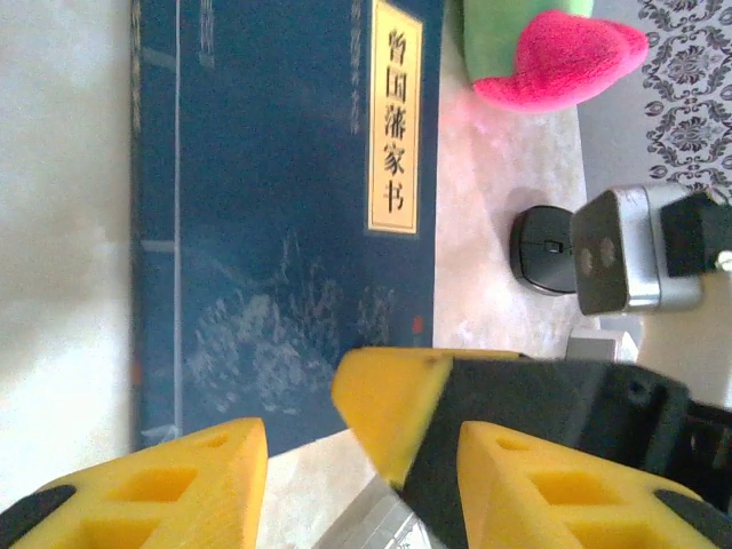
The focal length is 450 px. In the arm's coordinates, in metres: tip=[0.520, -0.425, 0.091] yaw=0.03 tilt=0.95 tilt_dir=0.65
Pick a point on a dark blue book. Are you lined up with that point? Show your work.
Dark blue book: at (276, 229)
Spot straight below the gripper: (218, 400)
Offset right in the picture ≈ 0.018 m
Offset up in the picture ≈ 0.051 m
Picture right, in the arm's axes = (cos(yaw), sin(yaw)) = (cos(0.03), sin(0.03)) = (1.000, 0.030)
Picture up, in the arm's axes = (-sin(yaw), cos(yaw)) = (-0.030, 1.000)
Move = offset right × picture right + offset up × picture up = 0.018 × (1.000, 0.030) + 0.051 × (-0.030, 1.000) = (0.016, 0.052) m
Target = tip + move = (0.520, -0.425) + (0.016, 0.052) = (0.536, -0.373) m
Distance to move = √(0.016² + 0.052²) = 0.054 m
Lined up (within 0.02 m)? 0.054 ≥ 0.02, so no
